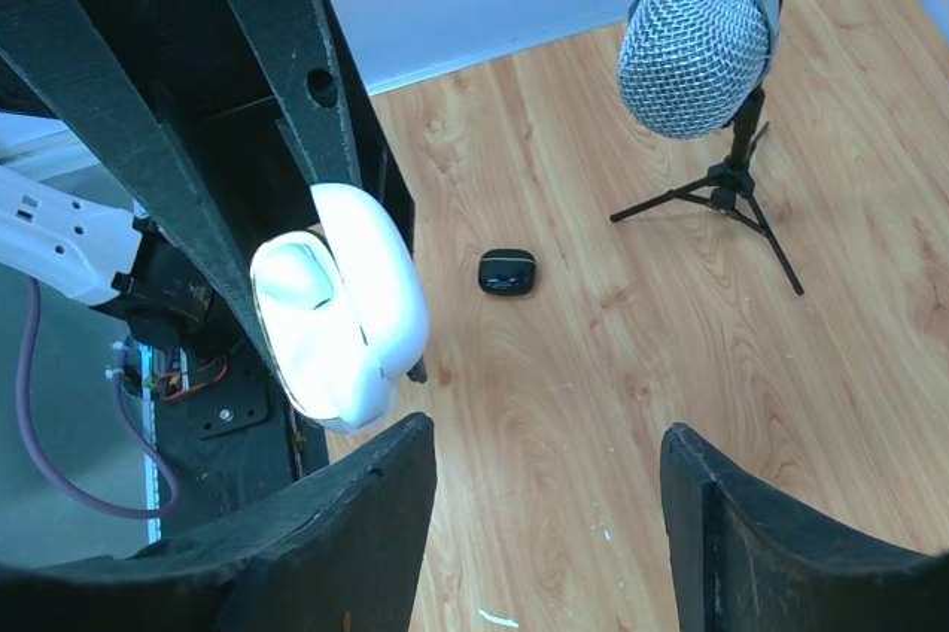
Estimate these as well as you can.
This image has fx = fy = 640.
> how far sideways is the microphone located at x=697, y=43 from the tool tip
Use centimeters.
Approximately 4.2 centimeters right.
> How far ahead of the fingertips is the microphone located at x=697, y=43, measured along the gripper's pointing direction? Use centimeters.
Roughly 10.6 centimeters.
